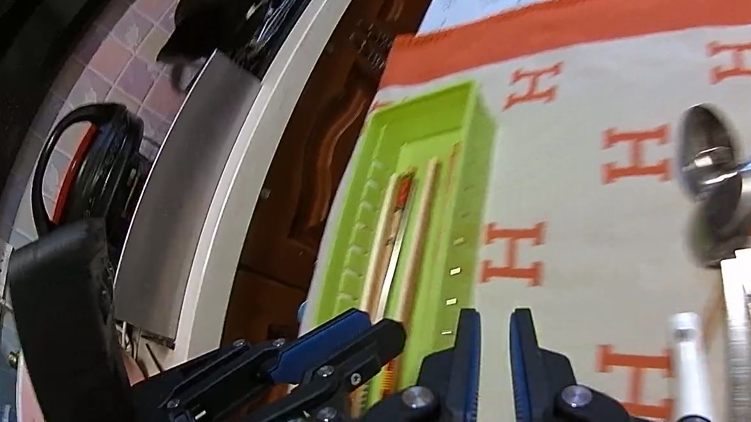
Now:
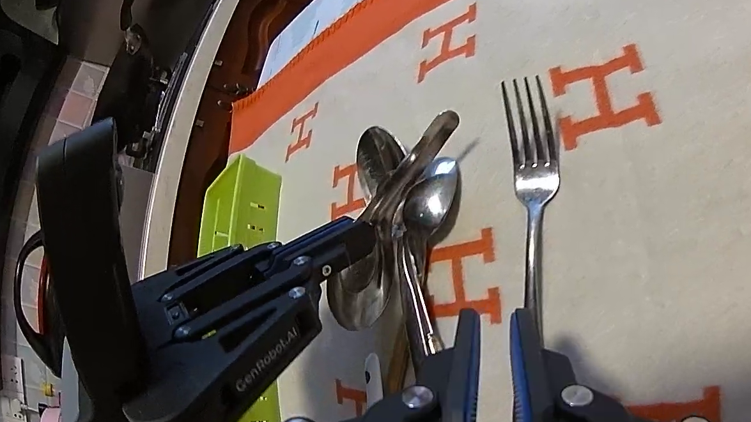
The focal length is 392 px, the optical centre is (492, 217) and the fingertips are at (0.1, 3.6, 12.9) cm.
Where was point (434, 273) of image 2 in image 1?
out of view
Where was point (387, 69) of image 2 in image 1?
[671, 60]
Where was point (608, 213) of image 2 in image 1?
out of view
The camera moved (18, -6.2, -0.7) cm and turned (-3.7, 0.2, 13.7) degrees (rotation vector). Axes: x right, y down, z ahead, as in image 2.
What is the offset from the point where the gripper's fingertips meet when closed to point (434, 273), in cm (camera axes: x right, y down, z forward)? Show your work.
In image 1: out of view, so can't triangulate
Depth by eye ≈ 19.8 cm
Right of the camera = (x - centre x) × depth / focal length = (434 - 492) × 19.8 / 392 = -2.9 cm
Down from the camera = (y - centre y) × depth / focal length = (273 - 217) × 19.8 / 392 = 2.8 cm
Offset = (right, down, depth) - fingertips = (-2.9, 2.8, 19.8) - (0.1, 3.6, 12.9) = (-3.0, -0.8, 6.9) cm
If I closed now, would that point be between the fingertips? no
